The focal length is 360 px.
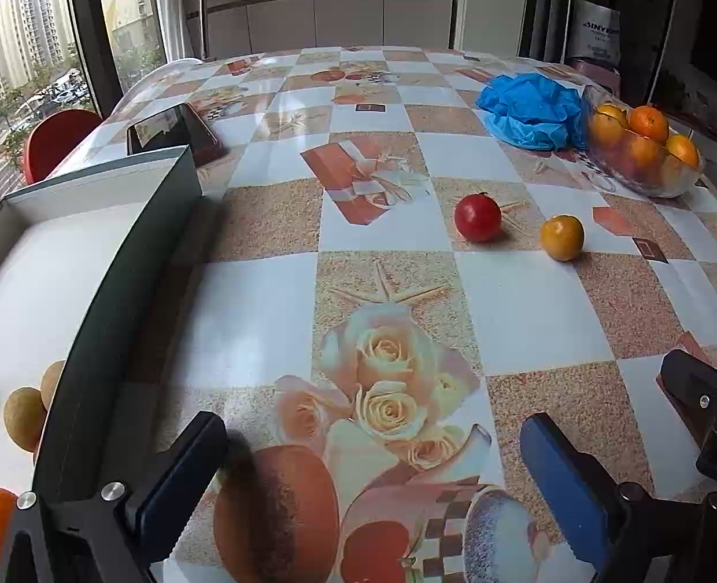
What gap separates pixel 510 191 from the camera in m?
0.200

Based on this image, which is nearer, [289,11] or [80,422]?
[80,422]

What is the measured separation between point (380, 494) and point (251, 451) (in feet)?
0.146

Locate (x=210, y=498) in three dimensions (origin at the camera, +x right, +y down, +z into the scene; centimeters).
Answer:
(-4.9, 6.6, 9.5)

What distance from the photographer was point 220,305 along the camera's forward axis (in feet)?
0.481

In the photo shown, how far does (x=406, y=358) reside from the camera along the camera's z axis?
5.04 inches

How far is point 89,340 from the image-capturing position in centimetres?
10.1

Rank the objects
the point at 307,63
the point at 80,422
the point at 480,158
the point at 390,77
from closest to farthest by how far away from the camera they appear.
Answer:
the point at 80,422, the point at 480,158, the point at 390,77, the point at 307,63

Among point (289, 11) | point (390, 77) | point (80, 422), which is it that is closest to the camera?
point (80, 422)

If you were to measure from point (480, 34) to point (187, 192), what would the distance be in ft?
4.948

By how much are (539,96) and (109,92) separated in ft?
4.476

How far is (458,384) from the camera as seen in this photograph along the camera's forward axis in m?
0.121

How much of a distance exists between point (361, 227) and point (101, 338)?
129mm

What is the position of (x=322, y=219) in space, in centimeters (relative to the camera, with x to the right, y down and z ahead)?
(-1.8, -3.7, 18.0)

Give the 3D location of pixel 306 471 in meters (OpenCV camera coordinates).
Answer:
(-0.017, 0.057, 0.102)

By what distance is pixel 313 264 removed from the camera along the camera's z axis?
160mm

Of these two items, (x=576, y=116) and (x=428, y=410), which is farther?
(x=576, y=116)

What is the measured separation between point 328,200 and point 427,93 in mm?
215

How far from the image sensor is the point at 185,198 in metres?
0.180

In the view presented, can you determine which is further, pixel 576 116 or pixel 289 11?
pixel 289 11

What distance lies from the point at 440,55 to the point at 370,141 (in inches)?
13.71

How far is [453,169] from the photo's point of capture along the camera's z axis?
0.215m

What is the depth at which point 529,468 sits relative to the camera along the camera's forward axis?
0.095 meters
